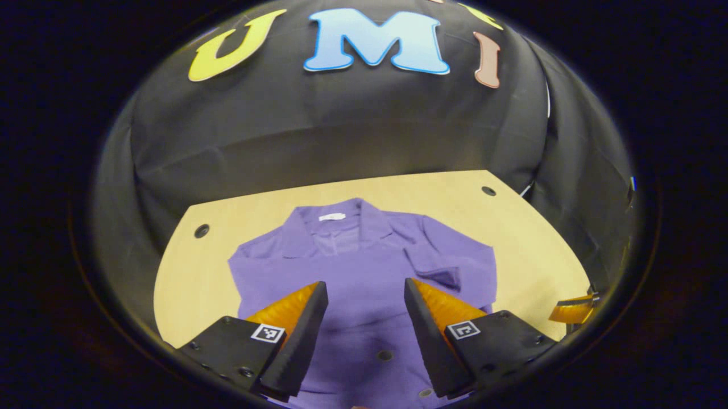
Looking at the point at (365, 103) and the point at (329, 339), what sits nearer the lens is the point at (329, 339).
Looking at the point at (386, 102) and the purple button-up shirt located at (364, 267), what sits nearer the lens is the purple button-up shirt located at (364, 267).
Looking at the point at (312, 207) and the point at (380, 302), what sits nearer the lens is the point at (380, 302).
Looking at the point at (402, 221) and the point at (277, 334), what sits nearer the lens is the point at (277, 334).
The distance of the point at (329, 339) from the point at (380, 302) is about 99 mm.
The 3D distance between the purple button-up shirt located at (364, 267) and the point at (386, 102) comes to 486 mm.
